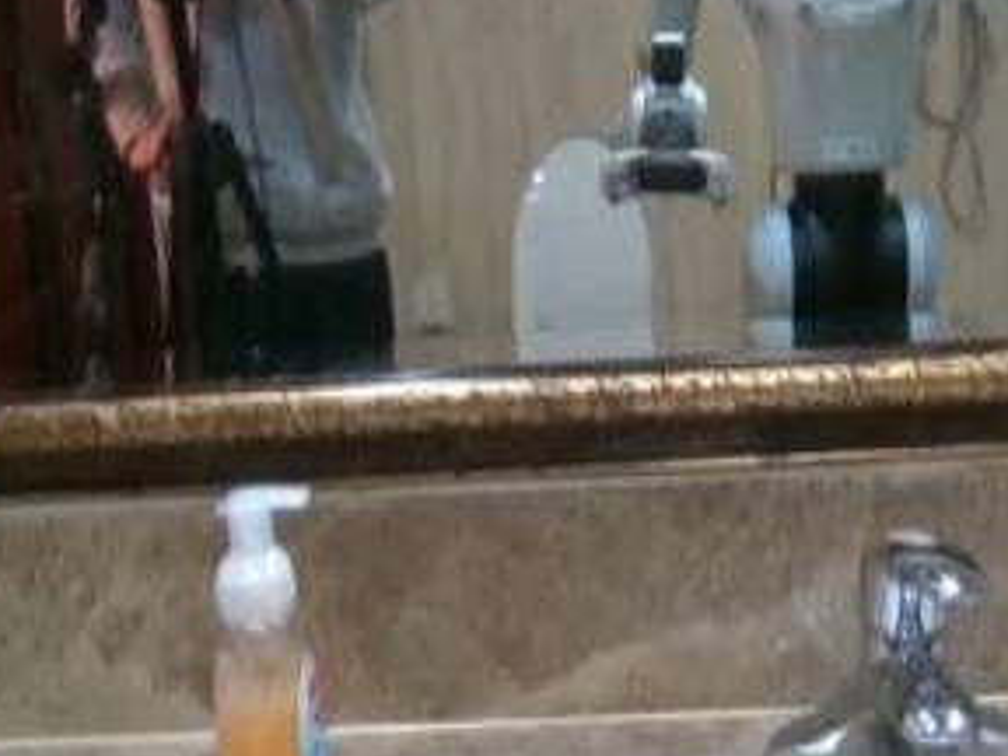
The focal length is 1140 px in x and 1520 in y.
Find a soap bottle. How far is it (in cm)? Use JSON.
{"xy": [267, 712], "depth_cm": 50.2}
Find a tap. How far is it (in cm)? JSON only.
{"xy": [904, 677], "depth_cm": 49.9}
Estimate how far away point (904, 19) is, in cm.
87.1
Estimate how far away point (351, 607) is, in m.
0.598
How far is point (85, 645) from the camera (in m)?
0.601
